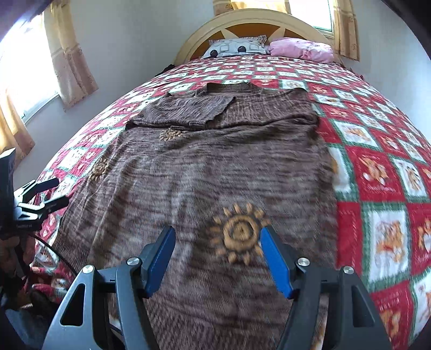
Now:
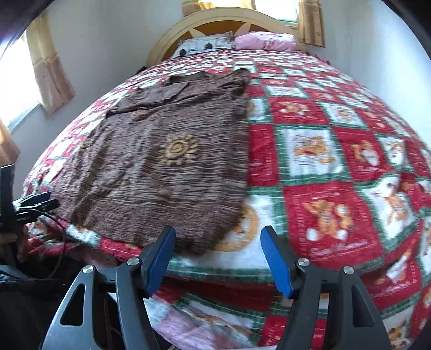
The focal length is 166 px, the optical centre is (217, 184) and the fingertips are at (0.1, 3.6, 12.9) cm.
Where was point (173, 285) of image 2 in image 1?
out of view
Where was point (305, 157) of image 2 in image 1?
[385, 255]
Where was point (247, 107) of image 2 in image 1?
[332, 168]
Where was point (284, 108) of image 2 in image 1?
[367, 171]
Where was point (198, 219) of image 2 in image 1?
out of view
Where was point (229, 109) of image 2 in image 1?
[311, 170]
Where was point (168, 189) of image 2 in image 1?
[233, 305]
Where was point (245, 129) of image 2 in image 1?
[333, 211]
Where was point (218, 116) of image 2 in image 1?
[297, 180]
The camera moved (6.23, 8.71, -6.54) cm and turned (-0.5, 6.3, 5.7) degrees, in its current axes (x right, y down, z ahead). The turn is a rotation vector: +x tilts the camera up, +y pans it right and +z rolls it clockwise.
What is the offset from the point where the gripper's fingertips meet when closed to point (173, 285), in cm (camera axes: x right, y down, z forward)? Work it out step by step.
Match in image 1: out of view, so can't triangulate
Estimated depth ≈ 14.5 cm
Right of the camera ≈ -4.6 cm
Down from the camera ≈ 10.5 cm
From the fingertips = (right, down, depth) − fingertips = (-4.6, 10.5, 14.5) − (0.1, 3.6, 12.9) = (-4.7, 6.9, 1.6) cm
Would closing now pinch that exact spot? no
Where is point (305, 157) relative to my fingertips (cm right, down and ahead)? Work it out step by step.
Match in image 1: (385, 255)
Lens distortion: too large to triangulate
Estimated depth ≈ 17.3 cm
Right of the camera ≈ 10.4 cm
Down from the camera ≈ -3.3 cm
From the fingertips = (right, down, depth) − fingertips = (10.4, -3.3, 17.3) − (0.1, 3.6, 12.9) = (10.3, -6.9, 4.4) cm
Would closing now pinch that exact spot? no
